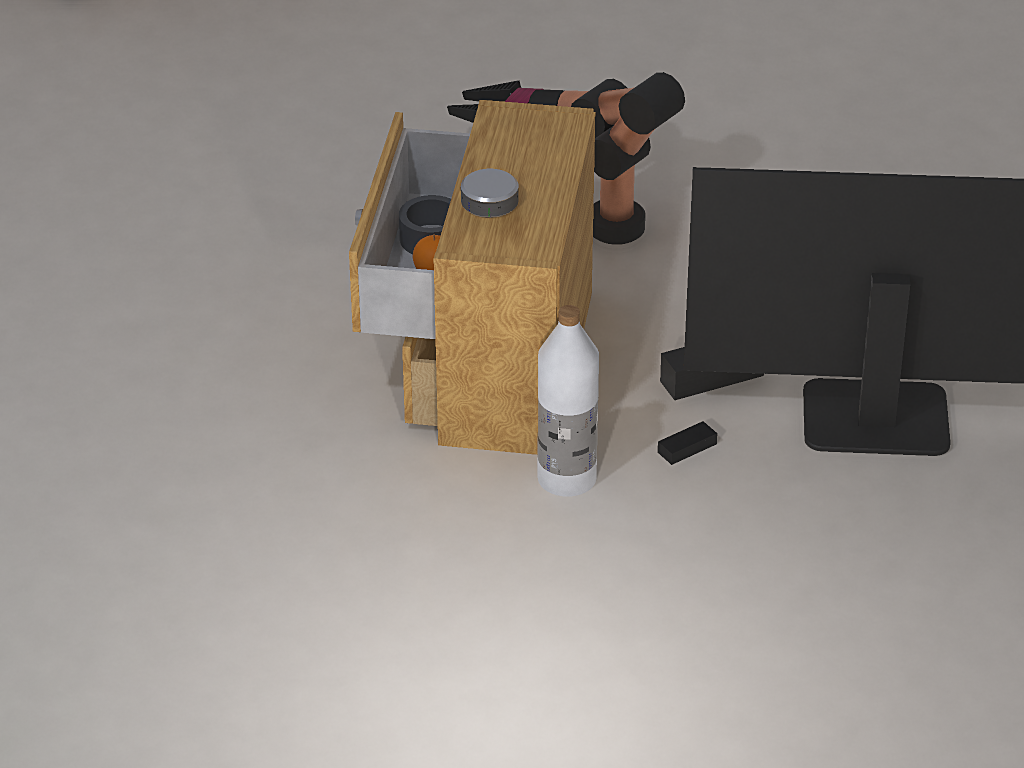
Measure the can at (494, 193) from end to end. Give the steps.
Actual size ≈ 8.3 cm
Edges: (461, 193), (518, 193)
Apparent size = 518 - 461 = 57 px
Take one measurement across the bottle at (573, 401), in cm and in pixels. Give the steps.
Actual size ≈ 8.6 cm
Edges: (538, 401), (597, 401)
Apparent size = 597 - 538 = 59 px
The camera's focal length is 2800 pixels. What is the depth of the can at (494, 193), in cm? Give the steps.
Distance from the camera = focal length * actual size / apparent size = 2800 * 8.3 / 57 = 407.7 cm
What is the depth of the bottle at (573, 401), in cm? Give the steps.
Distance from the camera = focal length * actual size / apparent size = 2800 * 8.6 / 59 = 408.1 cm
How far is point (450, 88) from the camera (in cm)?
503.1
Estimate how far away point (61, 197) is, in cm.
476.6
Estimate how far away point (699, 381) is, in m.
4.33
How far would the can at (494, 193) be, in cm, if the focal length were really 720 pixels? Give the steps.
Distance from the camera = focal length * actual size / apparent size = 720 * 8.3 / 57 = 104.8 cm
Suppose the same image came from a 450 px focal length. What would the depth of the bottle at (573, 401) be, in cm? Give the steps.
Distance from the camera = focal length * actual size / apparent size = 450 * 8.6 / 59 = 65.6 cm
